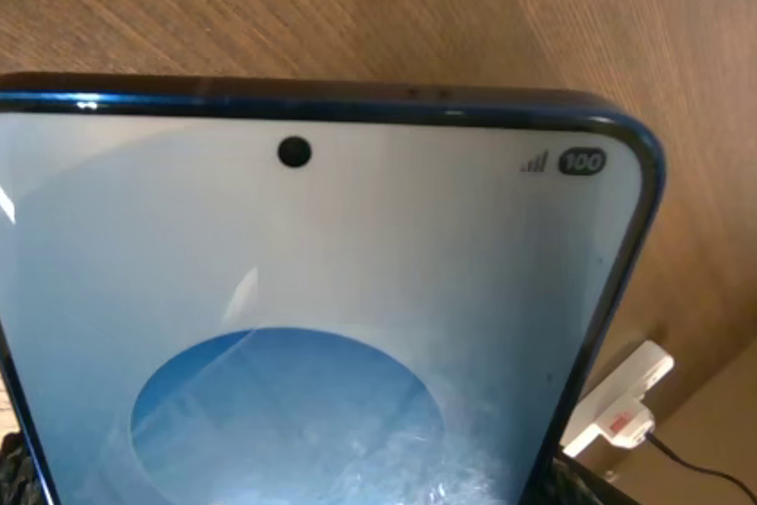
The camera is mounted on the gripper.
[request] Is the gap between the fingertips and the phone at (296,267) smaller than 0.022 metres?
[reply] no
